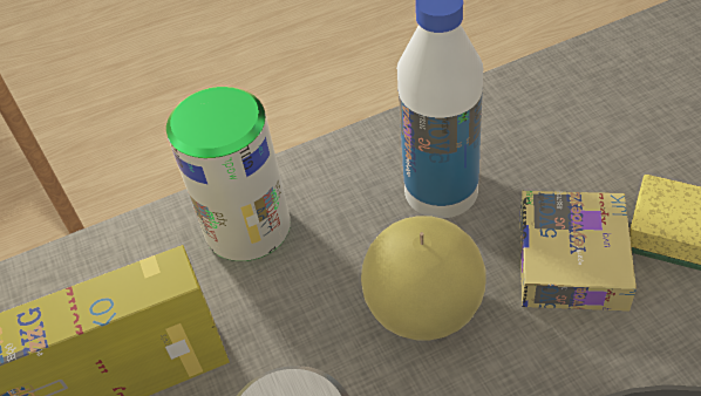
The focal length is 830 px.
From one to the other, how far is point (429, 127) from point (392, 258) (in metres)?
0.10

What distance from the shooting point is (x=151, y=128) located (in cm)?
177.9

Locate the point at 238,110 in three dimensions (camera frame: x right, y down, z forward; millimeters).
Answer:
(-74, -58, 559)

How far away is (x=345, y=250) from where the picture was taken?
62.9 centimetres

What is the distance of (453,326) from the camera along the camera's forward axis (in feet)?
1.76

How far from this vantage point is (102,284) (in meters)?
0.52

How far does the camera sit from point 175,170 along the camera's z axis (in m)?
1.70

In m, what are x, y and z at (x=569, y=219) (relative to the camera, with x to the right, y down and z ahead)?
(0.157, 0.016, 0.592)

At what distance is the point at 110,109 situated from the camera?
1.83m

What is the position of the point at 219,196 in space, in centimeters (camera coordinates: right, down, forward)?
(-8.8, -0.1, 56.9)

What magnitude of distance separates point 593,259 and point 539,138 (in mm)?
149

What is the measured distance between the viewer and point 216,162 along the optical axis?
54.3 centimetres

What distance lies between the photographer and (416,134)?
0.58m

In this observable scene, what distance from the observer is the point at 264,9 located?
200.9 cm
